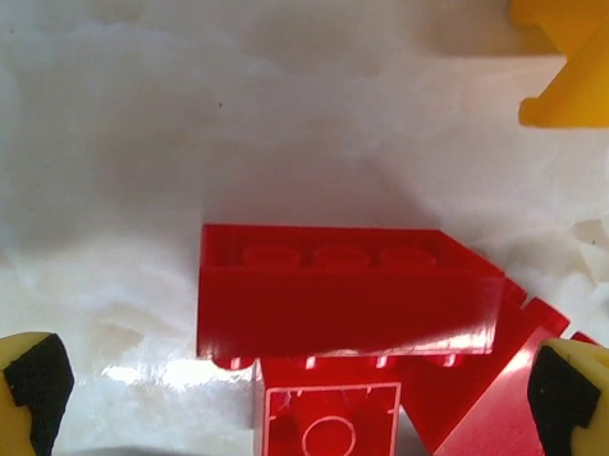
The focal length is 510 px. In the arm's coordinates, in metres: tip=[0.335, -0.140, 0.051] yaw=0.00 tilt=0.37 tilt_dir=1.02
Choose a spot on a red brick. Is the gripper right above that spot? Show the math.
Red brick: at (340, 290)
Spot straight below the gripper: (291, 345)
Gap right in the picture ≈ 0.010 m
Gap up in the picture ≈ 0.011 m
Picture right, in the arm's axes = (cos(yaw), sin(yaw)) = (cos(0.00), sin(0.00)) = (1.000, 0.000)
Picture up, in the arm's axes = (-sin(yaw), cos(yaw)) = (0.000, 1.000)
Move = gap right * picture right + gap up * picture up = 0.010 * (1.000, 0.000) + 0.011 * (0.000, 1.000) = (0.010, 0.011) m
Goal = tip + move = (0.335, -0.140) + (0.010, 0.011) = (0.345, -0.129) m
Distance to move = sqrt(0.010^2 + 0.011^2) = 0.015 m
Lined up (within 0.02 m)? 0.015 < 0.02, so yes
